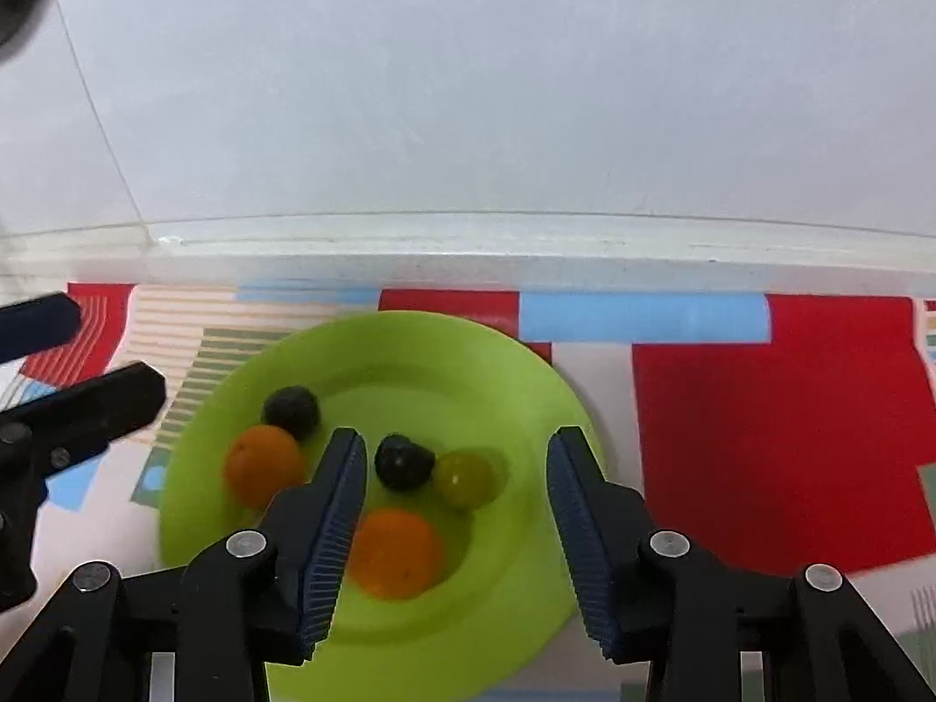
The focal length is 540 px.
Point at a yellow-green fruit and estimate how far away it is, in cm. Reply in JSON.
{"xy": [467, 480], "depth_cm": 22.7}
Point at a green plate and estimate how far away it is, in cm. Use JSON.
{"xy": [519, 395], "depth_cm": 27.1}
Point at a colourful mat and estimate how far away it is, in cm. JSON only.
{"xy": [782, 439], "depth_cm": 24.4}
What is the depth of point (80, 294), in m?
0.372
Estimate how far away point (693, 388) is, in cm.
27.6
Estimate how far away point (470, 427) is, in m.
0.269
